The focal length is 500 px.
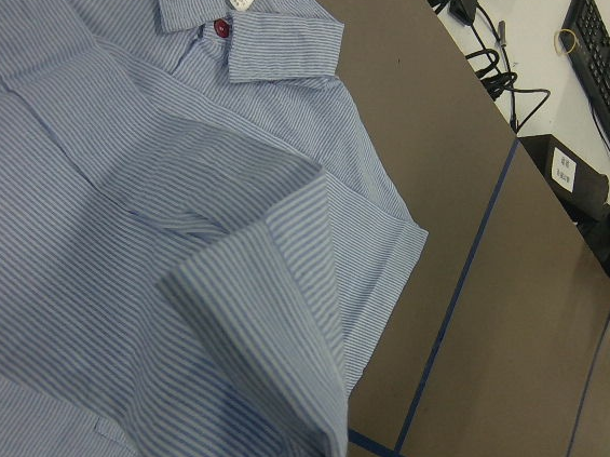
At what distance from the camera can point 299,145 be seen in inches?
15.96

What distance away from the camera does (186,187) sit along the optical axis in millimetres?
272

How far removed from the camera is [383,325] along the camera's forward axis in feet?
1.49

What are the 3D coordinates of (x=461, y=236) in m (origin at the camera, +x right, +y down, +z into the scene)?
(0.172, 0.008, 0.555)

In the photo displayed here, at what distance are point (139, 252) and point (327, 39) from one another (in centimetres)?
23.7

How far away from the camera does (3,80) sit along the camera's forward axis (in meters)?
0.26

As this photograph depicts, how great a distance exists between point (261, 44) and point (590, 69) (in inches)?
32.92

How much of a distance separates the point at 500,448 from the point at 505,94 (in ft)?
1.71

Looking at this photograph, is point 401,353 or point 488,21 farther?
point 488,21

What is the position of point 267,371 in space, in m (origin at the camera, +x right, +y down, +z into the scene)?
(-0.012, 0.044, 0.155)

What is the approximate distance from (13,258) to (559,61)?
953 millimetres

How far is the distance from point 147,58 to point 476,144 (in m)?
0.38

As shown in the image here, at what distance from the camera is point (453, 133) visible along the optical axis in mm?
539

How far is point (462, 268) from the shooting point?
21.99 inches

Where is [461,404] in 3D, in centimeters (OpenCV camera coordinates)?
(17.6, 19.8, 56.6)

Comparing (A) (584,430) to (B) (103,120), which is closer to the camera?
(B) (103,120)

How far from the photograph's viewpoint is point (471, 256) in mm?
569

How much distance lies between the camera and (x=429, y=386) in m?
0.53

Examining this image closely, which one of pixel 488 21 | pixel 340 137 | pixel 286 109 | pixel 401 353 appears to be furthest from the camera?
pixel 488 21

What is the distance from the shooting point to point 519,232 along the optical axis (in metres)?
0.64

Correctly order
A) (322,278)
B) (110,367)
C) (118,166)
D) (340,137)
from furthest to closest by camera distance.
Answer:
(340,137) → (118,166) → (110,367) → (322,278)

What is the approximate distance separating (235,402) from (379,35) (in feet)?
1.26
